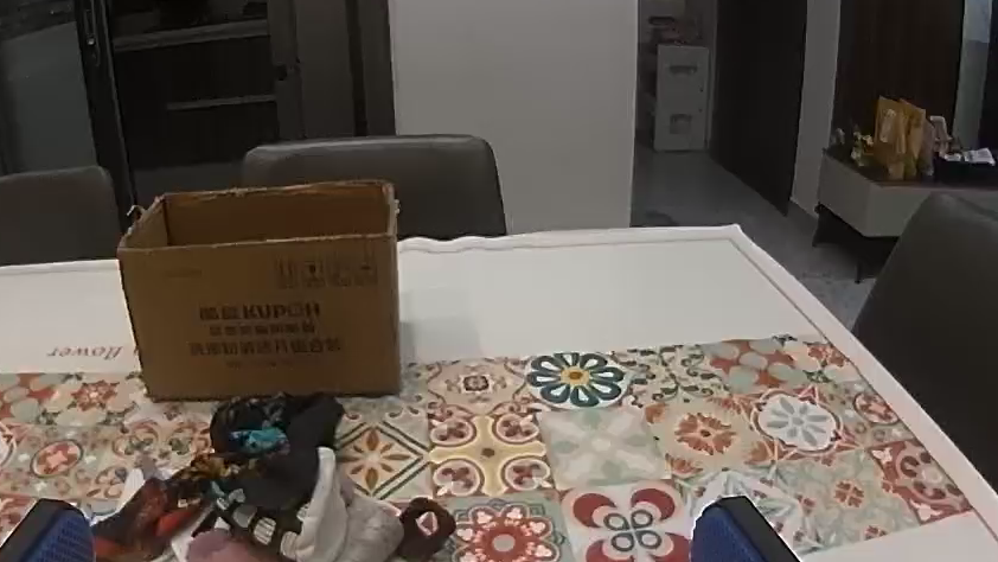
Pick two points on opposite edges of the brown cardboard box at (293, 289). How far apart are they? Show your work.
Real span ≈ 23.0 cm
Edges: (126, 296), (397, 286)
Span in the image = √((397 - 126)² + (296 - 286)²) = 271 px
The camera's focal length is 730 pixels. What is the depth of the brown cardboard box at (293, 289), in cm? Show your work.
Depth = focal length × real span / span in the image = 730 × 23.0 / 271 = 62.0 cm
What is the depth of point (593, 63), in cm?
163.5
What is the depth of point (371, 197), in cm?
70.3
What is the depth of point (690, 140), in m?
3.696
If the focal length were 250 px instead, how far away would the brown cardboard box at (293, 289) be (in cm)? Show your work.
Depth = focal length × real span / span in the image = 250 × 23.0 / 271 = 21.2 cm
